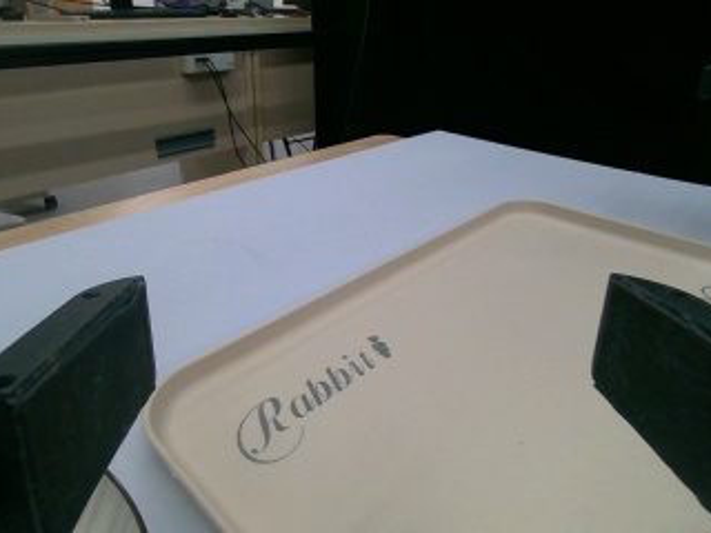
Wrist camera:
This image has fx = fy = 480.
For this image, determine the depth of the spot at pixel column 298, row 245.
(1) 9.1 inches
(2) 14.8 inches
(2)
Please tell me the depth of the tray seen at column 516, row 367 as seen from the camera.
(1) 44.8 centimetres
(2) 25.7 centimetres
(2)
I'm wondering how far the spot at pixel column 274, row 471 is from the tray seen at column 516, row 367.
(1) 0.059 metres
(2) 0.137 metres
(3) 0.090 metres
(2)
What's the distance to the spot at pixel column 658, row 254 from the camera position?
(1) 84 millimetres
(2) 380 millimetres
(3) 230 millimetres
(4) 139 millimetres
(2)
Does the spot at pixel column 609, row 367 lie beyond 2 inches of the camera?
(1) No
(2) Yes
(2)
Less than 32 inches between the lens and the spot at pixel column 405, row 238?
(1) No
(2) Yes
(2)
